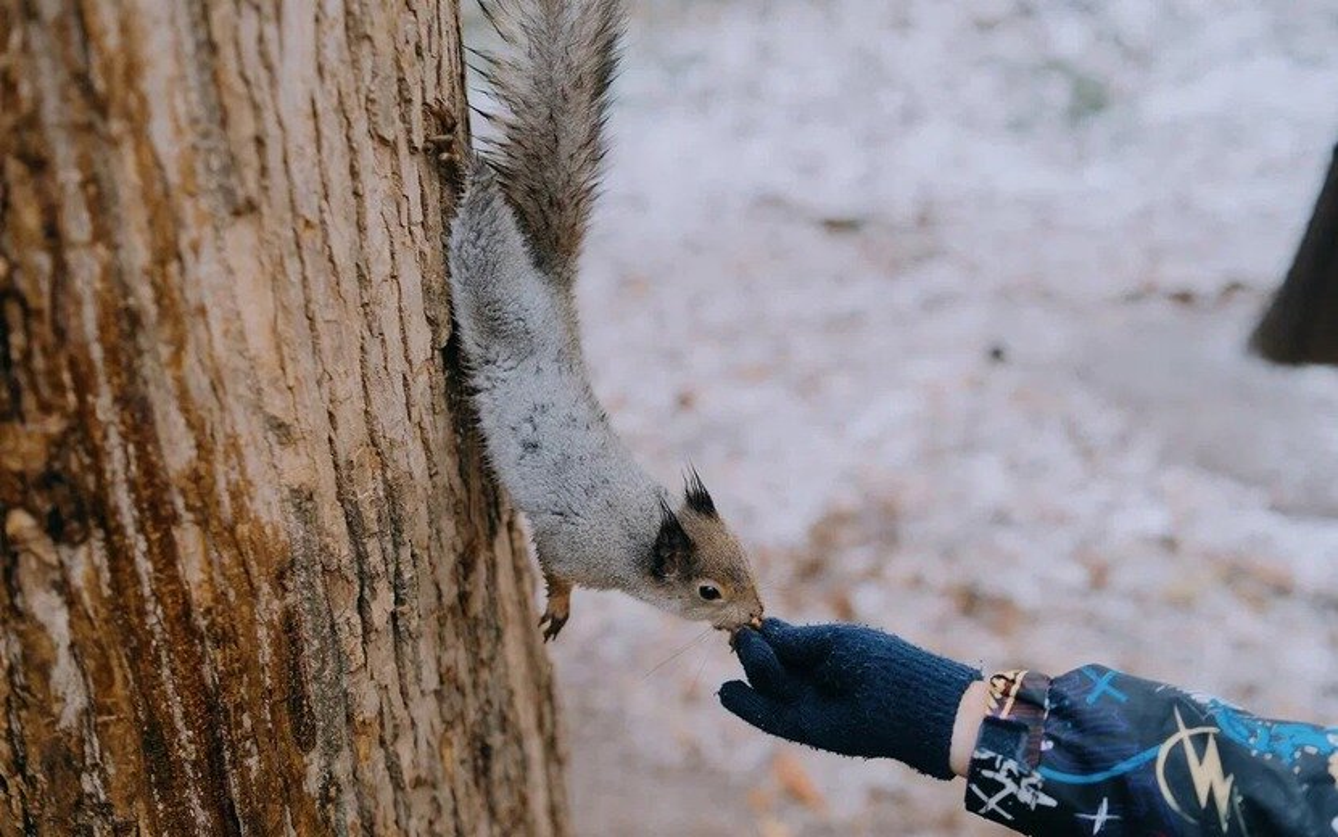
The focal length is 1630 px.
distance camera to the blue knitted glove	0.732 m.
